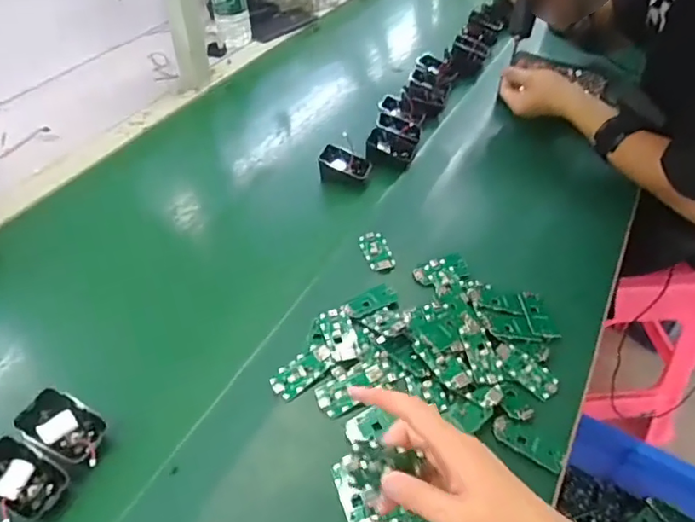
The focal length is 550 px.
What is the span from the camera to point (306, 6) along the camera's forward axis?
1.187 m

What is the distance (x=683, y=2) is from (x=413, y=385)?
0.562 metres

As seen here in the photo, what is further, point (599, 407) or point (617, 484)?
point (599, 407)

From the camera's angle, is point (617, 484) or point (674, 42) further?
point (617, 484)

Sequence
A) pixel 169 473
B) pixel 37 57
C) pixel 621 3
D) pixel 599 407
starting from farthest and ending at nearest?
pixel 599 407 → pixel 37 57 → pixel 621 3 → pixel 169 473

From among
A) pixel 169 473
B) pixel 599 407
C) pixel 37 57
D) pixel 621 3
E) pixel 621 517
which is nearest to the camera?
pixel 169 473

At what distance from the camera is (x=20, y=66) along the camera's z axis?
992 millimetres

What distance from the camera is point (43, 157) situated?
81.0 centimetres

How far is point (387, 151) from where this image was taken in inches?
31.06

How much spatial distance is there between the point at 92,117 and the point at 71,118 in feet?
0.117

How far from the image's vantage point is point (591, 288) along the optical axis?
647 millimetres

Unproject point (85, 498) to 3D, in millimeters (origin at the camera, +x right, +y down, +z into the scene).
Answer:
(-215, 195, 450)

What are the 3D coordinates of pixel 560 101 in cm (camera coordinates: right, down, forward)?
(29.7, -22.2, 76.5)

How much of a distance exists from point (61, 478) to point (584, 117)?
0.731 metres

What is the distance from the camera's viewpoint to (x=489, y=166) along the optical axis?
817 mm

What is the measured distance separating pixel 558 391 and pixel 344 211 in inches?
14.77

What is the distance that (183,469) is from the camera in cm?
46.8

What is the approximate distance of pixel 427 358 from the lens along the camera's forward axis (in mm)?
529

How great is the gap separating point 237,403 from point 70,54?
851mm

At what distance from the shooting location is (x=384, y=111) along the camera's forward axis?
2.786 feet

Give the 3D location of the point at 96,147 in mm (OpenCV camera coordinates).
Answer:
(-376, -171, 825)

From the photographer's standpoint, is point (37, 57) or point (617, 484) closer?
point (617, 484)

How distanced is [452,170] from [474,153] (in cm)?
4.8
